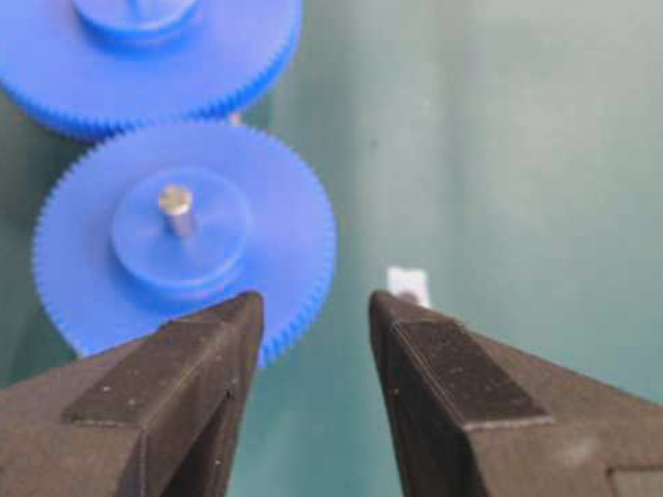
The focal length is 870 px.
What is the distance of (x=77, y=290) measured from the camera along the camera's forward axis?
344mm

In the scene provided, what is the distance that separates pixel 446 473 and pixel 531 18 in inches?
16.78

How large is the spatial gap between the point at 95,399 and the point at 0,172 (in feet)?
1.195

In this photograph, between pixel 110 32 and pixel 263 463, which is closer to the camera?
pixel 263 463

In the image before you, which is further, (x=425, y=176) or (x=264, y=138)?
(x=425, y=176)

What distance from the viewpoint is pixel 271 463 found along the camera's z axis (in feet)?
1.191

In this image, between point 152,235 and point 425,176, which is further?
point 425,176

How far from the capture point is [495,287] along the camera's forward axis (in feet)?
1.331

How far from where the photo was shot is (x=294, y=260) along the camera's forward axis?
0.352 m

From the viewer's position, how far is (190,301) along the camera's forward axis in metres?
0.342

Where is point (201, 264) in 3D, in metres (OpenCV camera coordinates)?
(-0.051, 0.006, 0.340)

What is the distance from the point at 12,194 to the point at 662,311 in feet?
1.035

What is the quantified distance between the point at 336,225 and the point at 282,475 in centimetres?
12.4

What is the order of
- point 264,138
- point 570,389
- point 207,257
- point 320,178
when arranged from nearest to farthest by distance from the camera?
1. point 570,389
2. point 207,257
3. point 264,138
4. point 320,178

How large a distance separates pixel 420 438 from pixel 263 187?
0.819 ft

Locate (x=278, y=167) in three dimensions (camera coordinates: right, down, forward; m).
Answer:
(-0.023, -0.035, 0.372)

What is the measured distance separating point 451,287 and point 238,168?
0.114 m

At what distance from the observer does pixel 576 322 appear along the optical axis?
0.397 meters

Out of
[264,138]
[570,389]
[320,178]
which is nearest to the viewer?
[570,389]

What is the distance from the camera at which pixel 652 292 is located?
0.405m

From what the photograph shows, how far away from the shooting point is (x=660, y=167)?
17.37 inches

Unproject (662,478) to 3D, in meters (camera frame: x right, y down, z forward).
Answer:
(0.032, 0.022, 0.082)

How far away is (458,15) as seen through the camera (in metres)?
0.493
